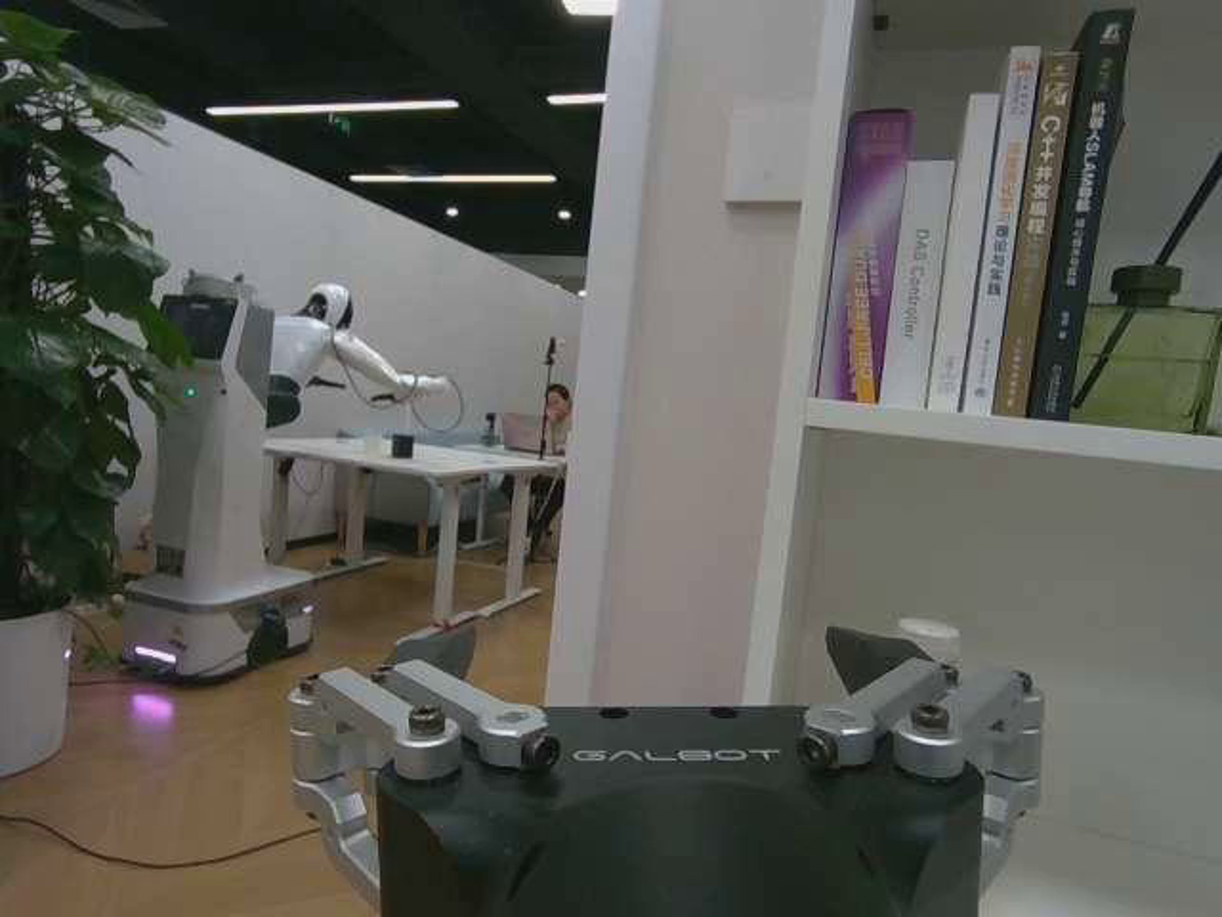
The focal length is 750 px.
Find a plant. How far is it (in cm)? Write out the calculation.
Location: (79, 266)
Edge pixels: (94, 77), (94, 598)
Apparent size = 598 − 77 = 521 px
True size ≈ 130.7 cm
Depth = focal length × true size / apparent size = 750 × 130.7 / 521 = 188.1 cm
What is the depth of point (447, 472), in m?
3.052
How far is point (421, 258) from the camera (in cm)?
519.9
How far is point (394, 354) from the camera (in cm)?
497.0
